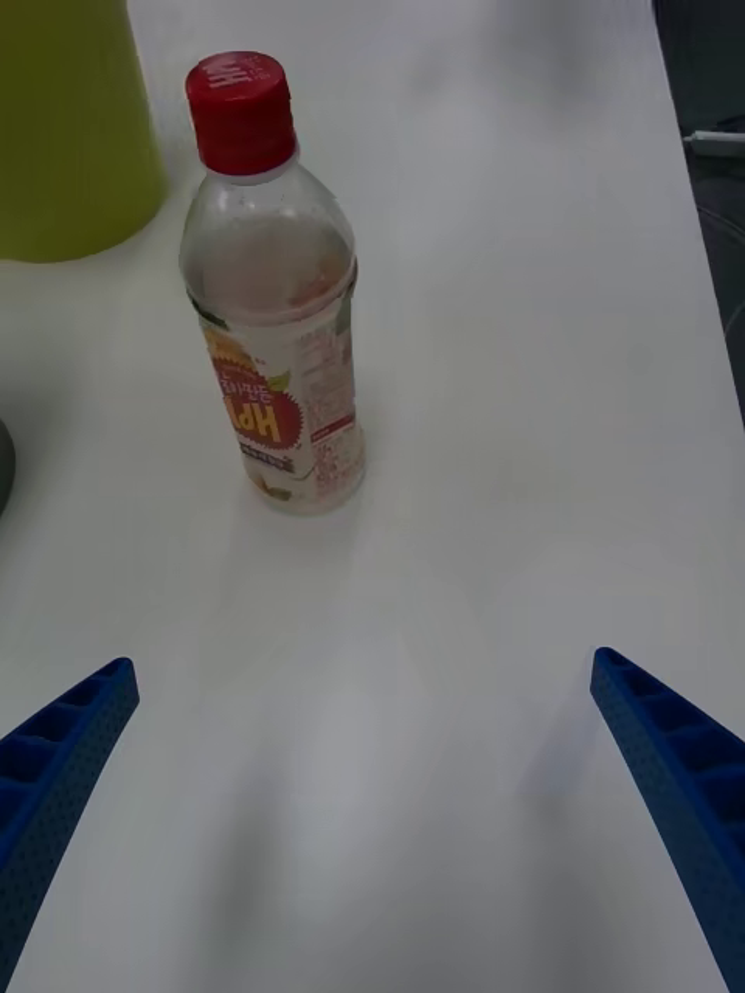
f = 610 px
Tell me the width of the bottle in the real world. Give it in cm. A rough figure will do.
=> 6 cm wide.
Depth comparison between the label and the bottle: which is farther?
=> The label lies farther out.
